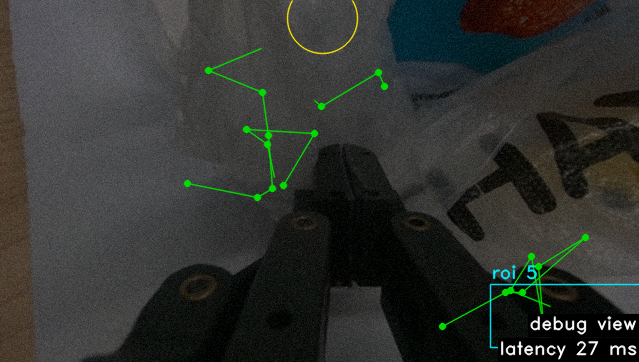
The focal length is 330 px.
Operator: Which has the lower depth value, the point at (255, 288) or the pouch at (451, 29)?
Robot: the point at (255, 288)
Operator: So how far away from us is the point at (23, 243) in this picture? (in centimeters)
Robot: 10.9 cm
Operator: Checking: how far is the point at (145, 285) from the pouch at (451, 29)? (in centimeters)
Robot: 14.0 cm
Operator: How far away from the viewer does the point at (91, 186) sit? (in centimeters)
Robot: 10.6 cm
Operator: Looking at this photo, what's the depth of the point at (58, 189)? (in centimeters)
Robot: 10.3 cm
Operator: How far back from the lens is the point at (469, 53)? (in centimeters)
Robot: 12.6 cm
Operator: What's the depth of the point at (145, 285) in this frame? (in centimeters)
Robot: 9.8 cm
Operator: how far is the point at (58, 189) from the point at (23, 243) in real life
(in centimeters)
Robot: 2.6 cm
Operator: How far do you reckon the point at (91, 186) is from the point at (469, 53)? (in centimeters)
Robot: 14.4 cm
